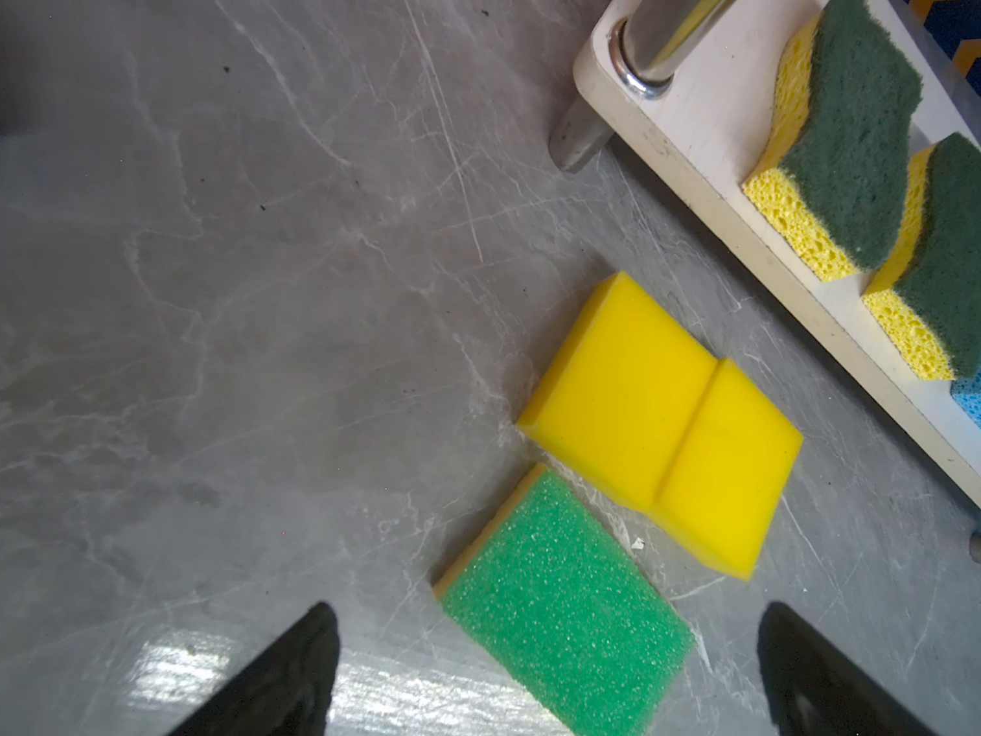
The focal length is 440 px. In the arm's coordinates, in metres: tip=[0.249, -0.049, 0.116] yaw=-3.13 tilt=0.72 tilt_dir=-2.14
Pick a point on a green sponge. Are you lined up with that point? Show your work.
Green sponge: pixel (542, 589)
Where the gripper would land if it went straight down: (440, 535)
Error right in the picture ≈ 0.040 m
Error up in the picture ≈ -0.022 m
Picture right, in the arm's axes = (cos(yaw), sin(yaw)) = (cos(-3.13), sin(-3.13)) = (-1.000, -0.012)
Picture up, in the arm's axes = (-sin(yaw), cos(yaw)) = (0.012, -1.000)
Move = error right × picture right + error up × picture up = 0.040 × (-1.000, -0.012) + (-0.022) × (0.012, -1.000) = (-0.040, 0.022) m
Target = tip + move = (0.249, -0.049) + (-0.040, 0.022) = (0.209, -0.027) m
Length of the move = √((-0.040)² + 0.022²) = 0.046 m
Lined up (within 0.02 m)? 0.046 ≥ 0.02, so no
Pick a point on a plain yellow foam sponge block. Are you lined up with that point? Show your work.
Plain yellow foam sponge block: pixel (646, 414)
Where the gripper would land if it went straight down: (440, 535)
Error right in the picture ≈ 0.091 m
Error up in the picture ≈ 0.049 m
Picture right, in the arm's axes = (cos(yaw), sin(yaw)) = (cos(-3.13), sin(-3.13)) = (-1.000, -0.012)
Picture up, in the arm's axes = (-sin(yaw), cos(yaw)) = (0.012, -1.000)
Move = error right × picture right + error up × picture up = 0.091 × (-1.000, -0.012) + 0.049 × (0.012, -1.000) = (-0.090, -0.050) m
Target = tip + move = (0.249, -0.049) + (-0.090, -0.050) = (0.159, -0.099) m
Length of the move = √((-0.090)² + (-0.050)²) = 0.103 m
Lined up (within 0.02 m)? 0.103 ≥ 0.02, so no
